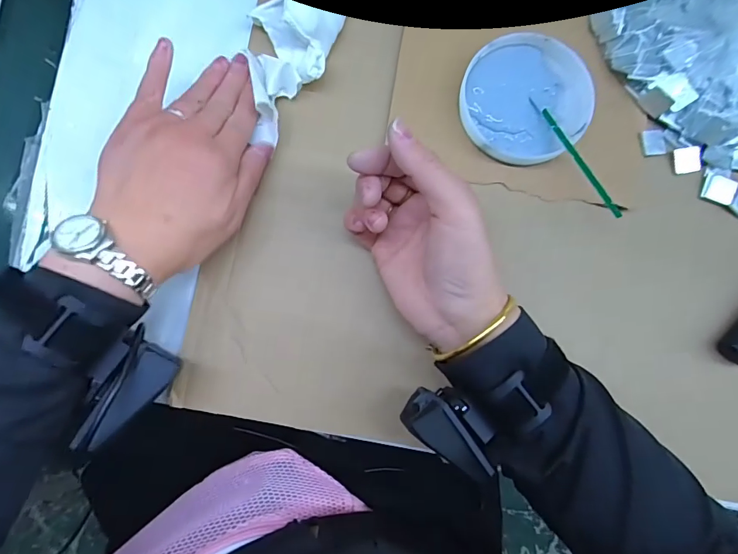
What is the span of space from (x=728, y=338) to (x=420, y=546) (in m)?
0.29

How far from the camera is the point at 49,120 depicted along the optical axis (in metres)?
0.35

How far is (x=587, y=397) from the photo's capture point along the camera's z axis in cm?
26.7

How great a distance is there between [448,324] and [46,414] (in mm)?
231

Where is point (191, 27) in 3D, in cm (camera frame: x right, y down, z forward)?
(-14.5, -20.4, 35.4)

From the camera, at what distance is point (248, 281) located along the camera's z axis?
0.33 meters

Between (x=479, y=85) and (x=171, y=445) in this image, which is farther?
(x=171, y=445)

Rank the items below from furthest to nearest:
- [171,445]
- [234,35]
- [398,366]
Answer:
[171,445] → [234,35] → [398,366]

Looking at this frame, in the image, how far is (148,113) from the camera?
0.968 feet

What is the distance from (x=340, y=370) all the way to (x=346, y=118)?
201 mm

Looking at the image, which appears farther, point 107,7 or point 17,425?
point 107,7

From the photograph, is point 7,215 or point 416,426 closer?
point 416,426

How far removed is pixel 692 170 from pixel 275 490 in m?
0.43

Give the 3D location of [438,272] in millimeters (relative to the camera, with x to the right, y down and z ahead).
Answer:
(42, -3, 258)

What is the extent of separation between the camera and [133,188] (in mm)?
271

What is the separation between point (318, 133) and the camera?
351mm

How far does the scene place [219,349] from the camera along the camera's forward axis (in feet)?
1.07

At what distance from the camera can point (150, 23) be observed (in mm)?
354

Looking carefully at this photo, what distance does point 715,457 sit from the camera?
0.47 m

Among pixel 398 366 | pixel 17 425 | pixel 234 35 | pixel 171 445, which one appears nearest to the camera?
pixel 17 425

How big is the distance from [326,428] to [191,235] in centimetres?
16.7

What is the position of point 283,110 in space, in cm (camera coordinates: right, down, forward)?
(-6.9, -13.3, 34.7)

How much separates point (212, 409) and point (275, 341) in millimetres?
67
